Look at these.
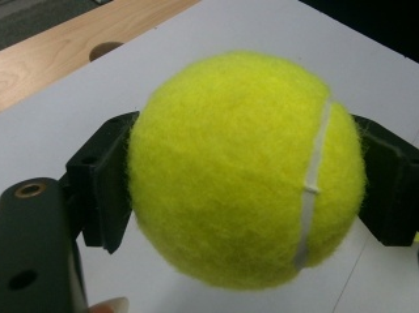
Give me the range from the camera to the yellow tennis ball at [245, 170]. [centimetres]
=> 4.8cm
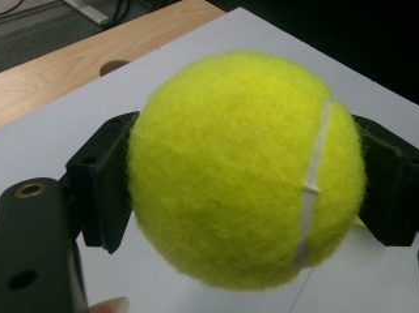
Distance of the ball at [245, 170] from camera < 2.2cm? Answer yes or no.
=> No
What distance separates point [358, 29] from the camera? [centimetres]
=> 85.7cm
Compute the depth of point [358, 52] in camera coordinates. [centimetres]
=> 88.2cm
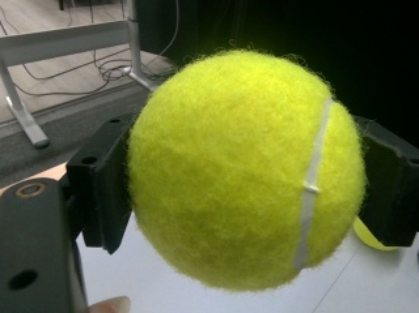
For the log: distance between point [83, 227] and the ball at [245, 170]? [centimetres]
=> 5.6cm
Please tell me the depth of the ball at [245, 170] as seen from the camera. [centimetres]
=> 4.9cm
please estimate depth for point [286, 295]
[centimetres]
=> 31.1cm
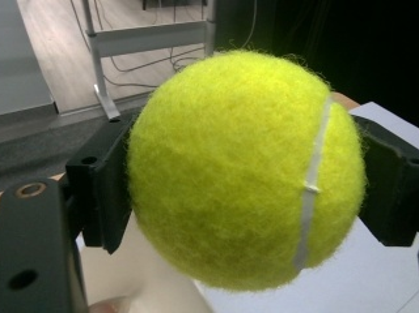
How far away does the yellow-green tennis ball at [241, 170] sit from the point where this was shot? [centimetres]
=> 4.9cm
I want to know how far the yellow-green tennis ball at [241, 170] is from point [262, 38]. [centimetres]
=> 197.9cm
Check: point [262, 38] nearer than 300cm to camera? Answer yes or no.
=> Yes
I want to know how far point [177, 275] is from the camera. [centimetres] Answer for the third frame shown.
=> 31.8cm
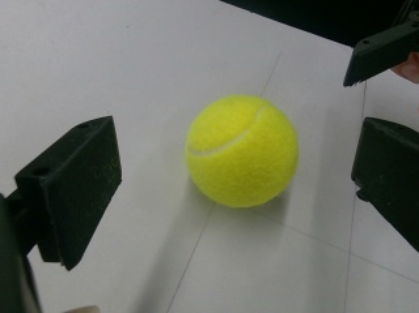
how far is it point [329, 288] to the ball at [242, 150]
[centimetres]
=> 10.1cm
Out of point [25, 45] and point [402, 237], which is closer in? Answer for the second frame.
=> Point [402, 237]
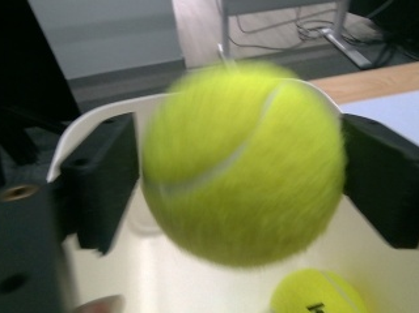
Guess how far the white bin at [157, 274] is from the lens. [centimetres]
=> 26.6cm
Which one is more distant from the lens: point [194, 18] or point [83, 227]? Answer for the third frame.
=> Point [194, 18]
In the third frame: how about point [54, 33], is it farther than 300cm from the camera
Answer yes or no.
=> No
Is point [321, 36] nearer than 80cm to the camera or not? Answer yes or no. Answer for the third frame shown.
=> No
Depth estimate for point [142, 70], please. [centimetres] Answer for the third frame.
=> 215.6cm
